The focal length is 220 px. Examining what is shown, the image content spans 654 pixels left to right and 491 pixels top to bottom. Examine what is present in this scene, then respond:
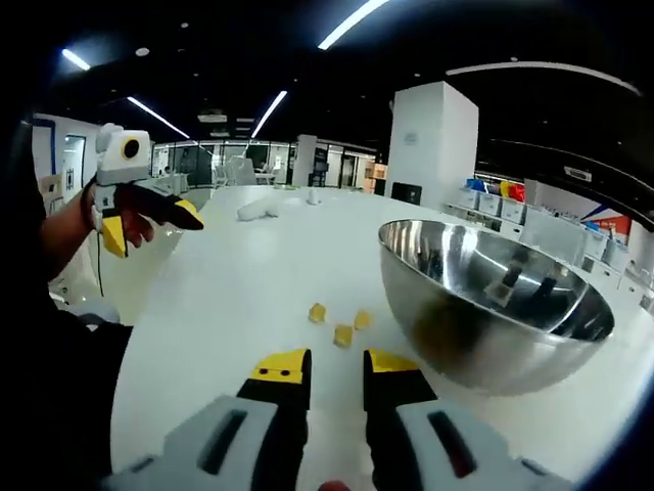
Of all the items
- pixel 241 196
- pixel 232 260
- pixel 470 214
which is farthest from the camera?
pixel 470 214

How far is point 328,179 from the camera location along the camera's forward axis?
6.060 m

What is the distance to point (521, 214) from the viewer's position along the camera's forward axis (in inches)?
64.10

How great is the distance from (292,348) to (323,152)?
6510 millimetres

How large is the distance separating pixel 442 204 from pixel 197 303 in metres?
3.086

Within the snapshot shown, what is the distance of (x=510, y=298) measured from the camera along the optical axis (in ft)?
0.464

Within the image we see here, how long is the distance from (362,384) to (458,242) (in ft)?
0.493

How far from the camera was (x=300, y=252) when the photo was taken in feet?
1.111

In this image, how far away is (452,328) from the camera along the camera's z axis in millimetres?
72

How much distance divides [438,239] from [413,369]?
134 millimetres

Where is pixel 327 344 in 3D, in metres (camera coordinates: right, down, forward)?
(-0.008, 0.077, 0.158)

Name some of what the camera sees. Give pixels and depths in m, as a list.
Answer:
- small yellow QQ candies (342, 338): 0.162 m
- shiny round stainless steel bowl (491, 302): 0.152 m

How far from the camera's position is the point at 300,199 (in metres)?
0.936

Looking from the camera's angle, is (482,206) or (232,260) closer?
(232,260)

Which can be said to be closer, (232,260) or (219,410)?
(219,410)

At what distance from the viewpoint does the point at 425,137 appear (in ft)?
8.589

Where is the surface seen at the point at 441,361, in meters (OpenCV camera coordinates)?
(0.048, 0.053, 0.081)

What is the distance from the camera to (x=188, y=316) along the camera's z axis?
0.509 ft
